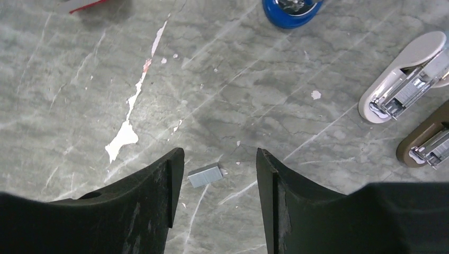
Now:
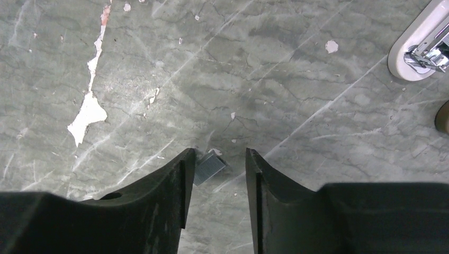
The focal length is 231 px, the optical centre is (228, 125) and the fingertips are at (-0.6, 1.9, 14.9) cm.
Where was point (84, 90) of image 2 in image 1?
[123, 119]
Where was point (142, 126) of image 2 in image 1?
[165, 149]
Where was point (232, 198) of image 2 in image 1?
[233, 210]
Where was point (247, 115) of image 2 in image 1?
[249, 143]
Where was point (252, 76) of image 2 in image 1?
[255, 114]
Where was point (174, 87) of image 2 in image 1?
[194, 120]
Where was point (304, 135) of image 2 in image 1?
[294, 161]
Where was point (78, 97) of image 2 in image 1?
[117, 124]
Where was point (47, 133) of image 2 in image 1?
[88, 151]
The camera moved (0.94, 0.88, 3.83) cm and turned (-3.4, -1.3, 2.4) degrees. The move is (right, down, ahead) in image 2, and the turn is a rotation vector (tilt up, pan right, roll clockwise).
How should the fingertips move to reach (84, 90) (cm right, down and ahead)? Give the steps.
Same point in image 1: (123, 119)
Lens distortion: small
With the camera's turn undone = (123, 119) rotated by (3.4, 1.3, -2.4) degrees = (129, 110)
Shift in x = 129 - 84 = 45 px
Pixels from centre = 129 - 228 = -99 px
Depth = (focal length * move right - pixels from centre * move ahead) / shift = (231 * 0.94 - (-99) * 3.83) / 45 = (217.14 - (-379.17)) / 45 = 596.31 / 45 = 13.3 cm
Right of the camera = (x - centre x) * depth / focal length = (84 - 228) * 13.3 / 231 = -8.3 cm
Down from the camera = (y - centre y) * depth / focal length = (90 - 125) * 13.3 / 231 = -2.0 cm
Offset = (right, down, depth) - fingertips = (-8.3, -2.0, 13.3) - (-0.6, 1.9, 14.9) = (-7.7, -3.9, -1.6) cm
Would closing now pinch that exact spot? no
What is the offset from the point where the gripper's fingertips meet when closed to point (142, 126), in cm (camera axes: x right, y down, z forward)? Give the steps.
Same point in image 1: (165, 149)
Lens distortion: small
With the camera's turn undone = (165, 149) rotated by (3.4, 1.3, -2.4) degrees = (172, 138)
Shift in x = 172 - 142 = 30 px
Pixels from centre = 172 - 228 = -56 px
Depth = (focal length * move right - pixels from centre * move ahead) / shift = (231 * 0.94 - (-56) * 3.83) / 30 = (217.14 - (-214.48)) / 30 = 431.62 / 30 = 14.4 cm
Right of the camera = (x - centre x) * depth / focal length = (142 - 228) * 14.4 / 231 = -5.4 cm
Down from the camera = (y - centre y) * depth / focal length = (126 - 125) * 14.4 / 231 = 0.1 cm
Offset = (right, down, depth) - fingertips = (-5.4, 0.1, 14.4) - (-0.6, 1.9, 14.9) = (-4.8, -1.8, -0.5) cm
Would closing now pinch that exact spot? maybe
